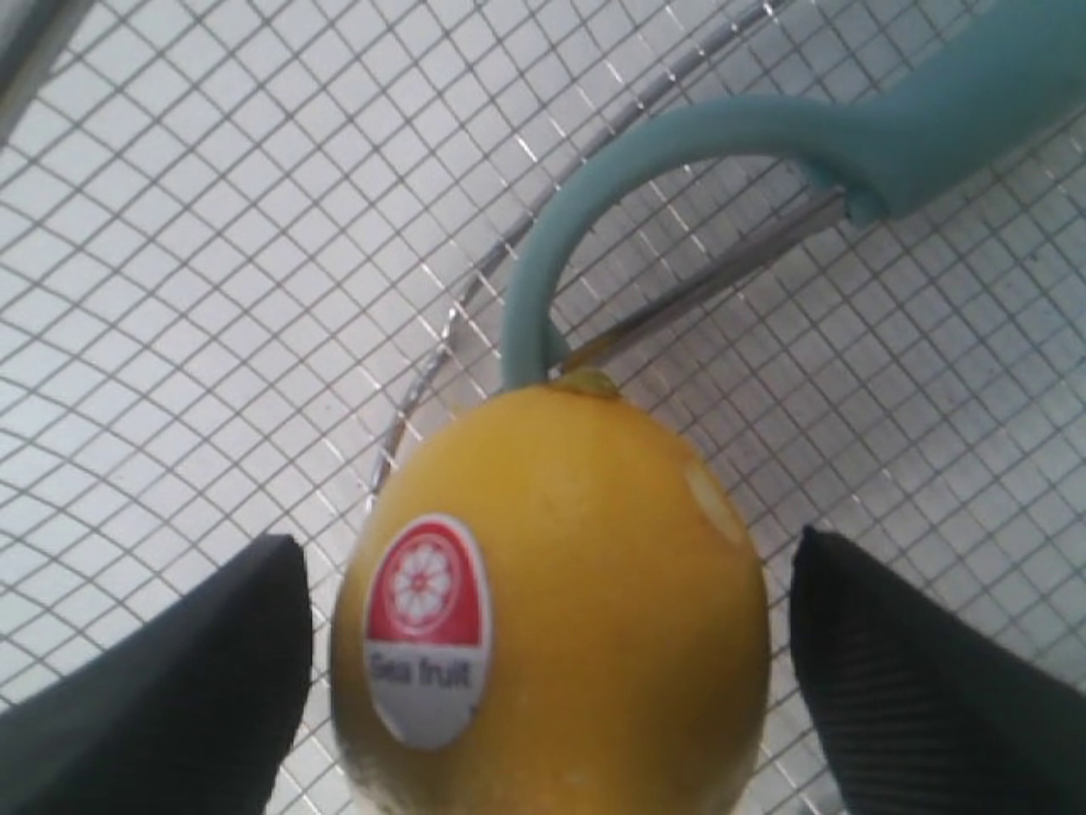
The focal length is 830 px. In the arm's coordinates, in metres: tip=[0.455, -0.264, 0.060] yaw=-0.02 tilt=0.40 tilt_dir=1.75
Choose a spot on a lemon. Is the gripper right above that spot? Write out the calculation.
Lemon: at (552, 595)
Where the gripper would land: (551, 592)
Offset right in the image ≈ 0.003 m
Offset up in the image ≈ 0.007 m
Image right, in the arm's axes = (cos(yaw), sin(yaw)) = (cos(-0.02), sin(-0.02)) = (1.000, -0.020)
Image up, in the arm's axes = (-sin(yaw), cos(yaw)) = (0.020, 1.000)
Move = offset right × image right + offset up × image up = 0.003 × (1.000, -0.020) + 0.007 × (0.020, 1.000) = (0.003, 0.007) m
Goal = tip + move = (0.455, -0.264) + (0.003, 0.007) = (0.458, -0.257) m
Distance to move = √(0.003² + 0.007²) = 0.008 m
Lined up (within 0.02 m)? 0.008 < 0.02, so yes
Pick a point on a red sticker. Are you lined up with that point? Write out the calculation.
Red sticker: at (426, 620)
Where the gripper would land: (551, 592)
Offset right in the image ≈ -0.011 m
Offset up in the image ≈ 0.004 m
Image right, in the arm's axes = (cos(yaw), sin(yaw)) = (cos(-0.02), sin(-0.02)) = (1.000, -0.020)
Image up, in the arm's axes = (-sin(yaw), cos(yaw)) = (0.020, 1.000)
Move = offset right × image right + offset up × image up = -0.011 × (1.000, -0.020) + 0.004 × (0.020, 1.000) = (-0.011, 0.004) m
Goal = tip + move = (0.455, -0.264) + (-0.011, 0.004) = (0.444, -0.260) m
Distance to move = √((-0.011)² + 0.004²) = 0.012 m
Lined up (within 0.02 m)? 0.012 < 0.02, so yes
